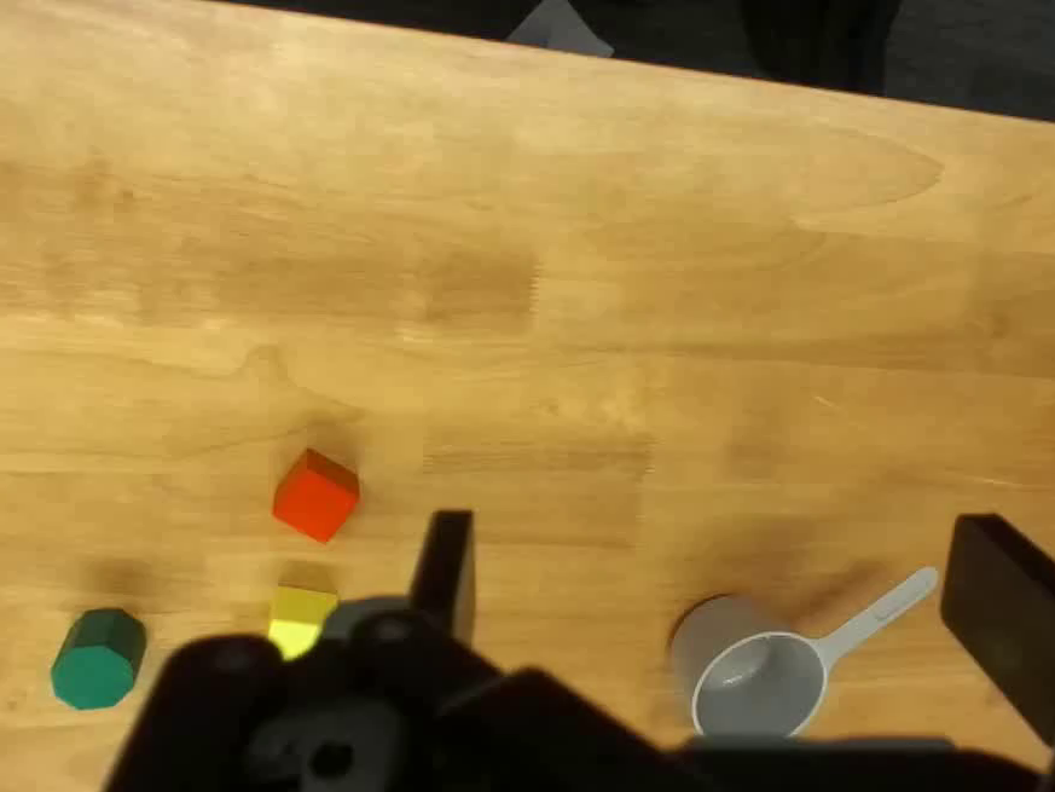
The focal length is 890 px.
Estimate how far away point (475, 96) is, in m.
0.426
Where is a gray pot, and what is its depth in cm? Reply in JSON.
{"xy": [714, 635], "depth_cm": 53.1}
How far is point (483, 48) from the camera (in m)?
0.420
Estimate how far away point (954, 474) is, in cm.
57.2
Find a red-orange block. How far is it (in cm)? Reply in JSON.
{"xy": [316, 497], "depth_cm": 44.9}
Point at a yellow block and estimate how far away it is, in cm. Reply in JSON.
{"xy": [296, 613], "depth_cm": 47.6}
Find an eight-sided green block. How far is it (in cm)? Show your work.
Pixel: (97, 660)
Edges: (63, 641), (135, 678)
Apparent size = √((135 − 63)² + (678 − 641)²) = 81 px
True size ≈ 3.9 cm
Distance from the camera = focal length × true size ÷ apparent size = 890 × 3.9 ÷ 81 = 42.9 cm
